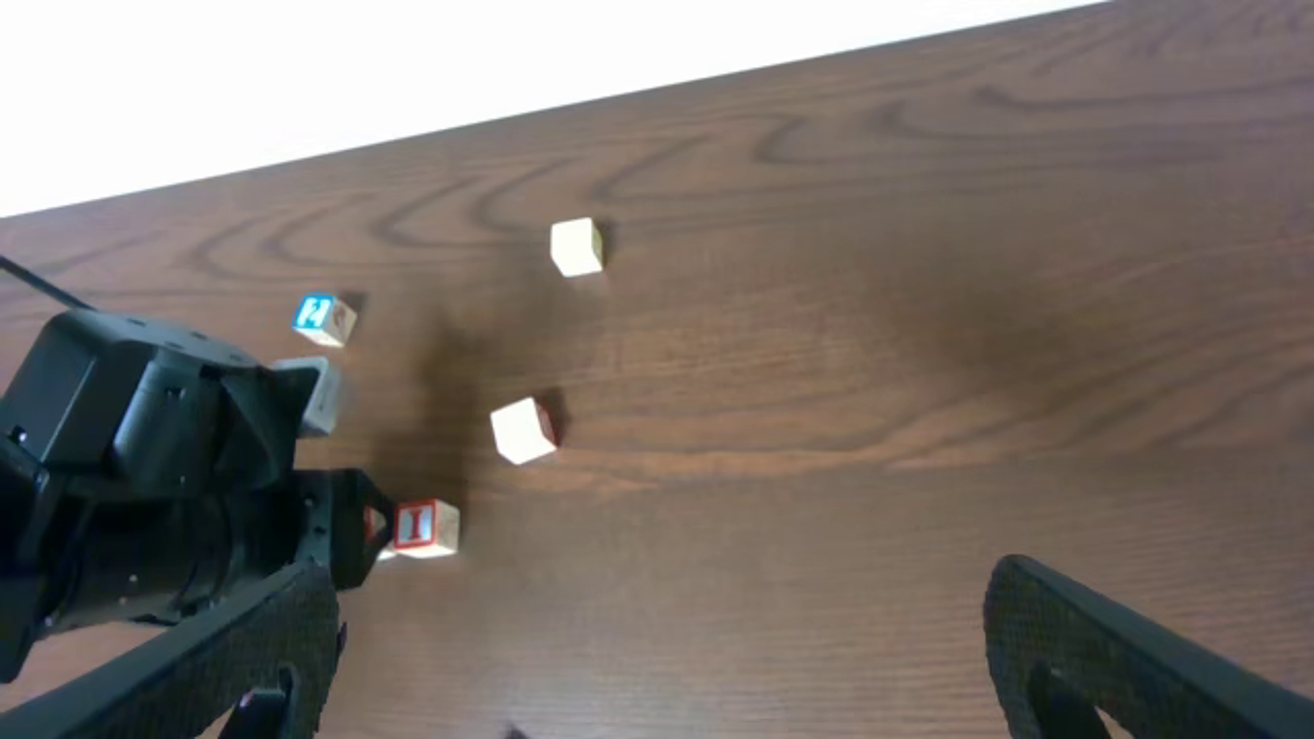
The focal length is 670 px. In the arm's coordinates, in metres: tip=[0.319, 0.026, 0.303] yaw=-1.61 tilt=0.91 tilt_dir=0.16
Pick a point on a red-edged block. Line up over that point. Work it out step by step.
Red-edged block: pixel (428, 528)
Spot straight below the gripper: (788, 673)
Gap right in the image ~ -0.213 m
Gap up in the image ~ 0.081 m
Image right, in the arm's axes = (cos(yaw), sin(yaw)) = (cos(-1.61), sin(-1.61)) = (-0.039, -0.999)
Image up, in the arm's axes = (-sin(yaw), cos(yaw)) = (0.999, -0.039)
Move = gap right * image right + gap up * image up = -0.213 * (-0.039, -0.999) + 0.081 * (0.999, -0.039) = (0.089, 0.210) m
Target = tip + move = (0.319, 0.026) + (0.089, 0.210) = (0.408, 0.236) m
Length of the move = sqrt(0.089**2 + 0.210**2) = 0.228 m
Lined up before moving (within 0.02 m)? 0.228 >= 0.02, so no
